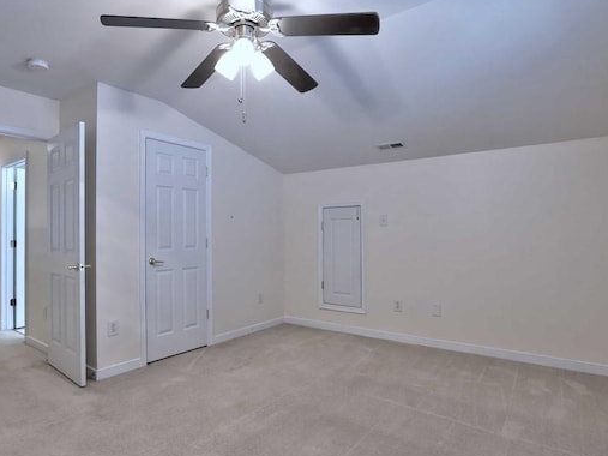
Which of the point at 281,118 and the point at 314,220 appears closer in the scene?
the point at 281,118

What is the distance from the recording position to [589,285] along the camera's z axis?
3.22m

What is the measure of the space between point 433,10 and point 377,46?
1.34ft

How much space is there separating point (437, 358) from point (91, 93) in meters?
3.88

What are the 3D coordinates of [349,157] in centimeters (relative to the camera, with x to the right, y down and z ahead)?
(50, -79, 418)

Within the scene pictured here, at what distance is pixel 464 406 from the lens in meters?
2.54

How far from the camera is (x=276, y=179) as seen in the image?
4.87 metres

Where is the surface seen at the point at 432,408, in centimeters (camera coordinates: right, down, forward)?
(85, 121, 250)

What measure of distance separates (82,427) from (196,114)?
9.11 ft

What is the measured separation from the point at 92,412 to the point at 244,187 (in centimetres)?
273

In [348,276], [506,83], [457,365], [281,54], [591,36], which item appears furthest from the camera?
[348,276]

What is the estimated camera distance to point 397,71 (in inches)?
108

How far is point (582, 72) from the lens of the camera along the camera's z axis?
8.34ft

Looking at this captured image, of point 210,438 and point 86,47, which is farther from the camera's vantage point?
point 86,47

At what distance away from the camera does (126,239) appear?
3124mm

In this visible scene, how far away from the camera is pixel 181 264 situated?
142 inches

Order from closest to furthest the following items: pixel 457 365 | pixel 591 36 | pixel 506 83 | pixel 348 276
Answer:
pixel 591 36, pixel 506 83, pixel 457 365, pixel 348 276

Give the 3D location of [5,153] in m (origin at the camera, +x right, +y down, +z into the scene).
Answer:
(-3.66, -0.92, 4.29)

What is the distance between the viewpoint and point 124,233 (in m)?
3.11

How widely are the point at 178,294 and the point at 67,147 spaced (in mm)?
1626

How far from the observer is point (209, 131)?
3.89 meters

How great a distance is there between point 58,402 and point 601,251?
434cm

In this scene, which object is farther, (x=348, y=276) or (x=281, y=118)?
(x=348, y=276)
